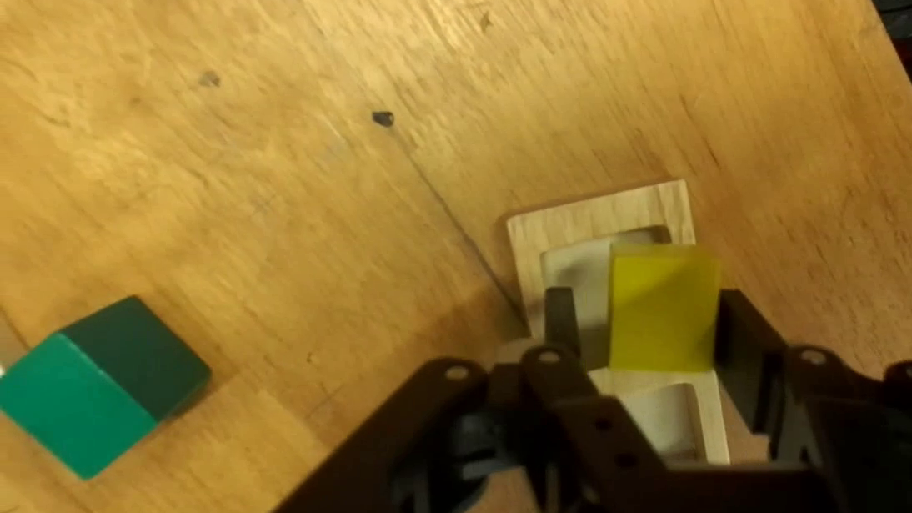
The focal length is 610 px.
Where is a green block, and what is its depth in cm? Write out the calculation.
Position in the image: (112, 372)
Edge pixels: (60, 330), (142, 437)
Apparent span = √((142 - 60)² + (437 - 330)²) = 135 px
Real span ≈ 3.2 cm
Distance from the camera = focal length × real span / apparent span = 610 × 3.2 / 135 = 14.5 cm
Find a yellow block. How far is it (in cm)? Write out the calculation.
Position in the image: (664, 274)
Edge pixels: (662, 371), (666, 245)
Apparent span = √((666 - 662)² + (371 - 245)²) = 126 px
Real span ≈ 3.4 cm
Distance from the camera = focal length × real span / apparent span = 610 × 3.4 / 126 = 16.5 cm
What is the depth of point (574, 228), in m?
0.174
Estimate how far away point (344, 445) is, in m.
0.098
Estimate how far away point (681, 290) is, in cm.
15.8
